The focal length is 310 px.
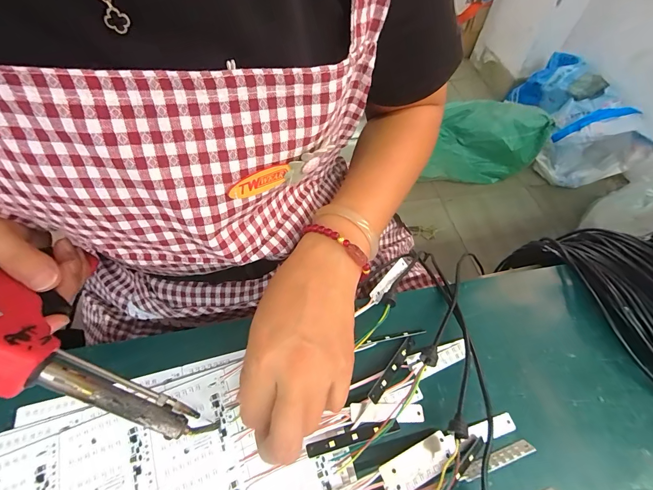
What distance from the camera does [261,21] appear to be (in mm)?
151

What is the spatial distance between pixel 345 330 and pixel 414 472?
0.11 metres

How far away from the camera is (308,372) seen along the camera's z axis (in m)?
0.19

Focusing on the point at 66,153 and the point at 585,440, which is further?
the point at 585,440

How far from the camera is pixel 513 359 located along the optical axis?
0.891 ft

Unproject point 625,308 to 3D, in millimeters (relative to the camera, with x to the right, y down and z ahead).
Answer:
(262, 56, 276)

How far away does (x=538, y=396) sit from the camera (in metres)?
0.26

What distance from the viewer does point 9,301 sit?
18.8 centimetres

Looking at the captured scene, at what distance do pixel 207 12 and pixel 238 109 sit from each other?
0.04 m

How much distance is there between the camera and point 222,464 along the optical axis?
0.21 metres

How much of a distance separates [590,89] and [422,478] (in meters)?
1.59

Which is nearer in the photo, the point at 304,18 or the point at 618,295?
the point at 304,18

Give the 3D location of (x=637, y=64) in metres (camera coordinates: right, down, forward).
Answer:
(1.248, -0.722, 1.258)

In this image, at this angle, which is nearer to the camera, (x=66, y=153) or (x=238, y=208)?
(x=66, y=153)

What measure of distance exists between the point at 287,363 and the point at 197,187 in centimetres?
11.4

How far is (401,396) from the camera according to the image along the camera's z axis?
9.76 inches

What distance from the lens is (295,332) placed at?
0.628ft

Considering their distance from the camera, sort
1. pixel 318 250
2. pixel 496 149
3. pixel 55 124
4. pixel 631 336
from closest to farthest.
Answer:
pixel 55 124 → pixel 318 250 → pixel 631 336 → pixel 496 149

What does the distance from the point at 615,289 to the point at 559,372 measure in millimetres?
95

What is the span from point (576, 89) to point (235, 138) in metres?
1.61

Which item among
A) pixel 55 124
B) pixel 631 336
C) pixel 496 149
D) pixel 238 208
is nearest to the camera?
pixel 55 124

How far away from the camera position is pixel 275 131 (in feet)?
0.59

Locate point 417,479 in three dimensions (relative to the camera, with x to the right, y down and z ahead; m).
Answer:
(0.064, 0.164, 0.220)
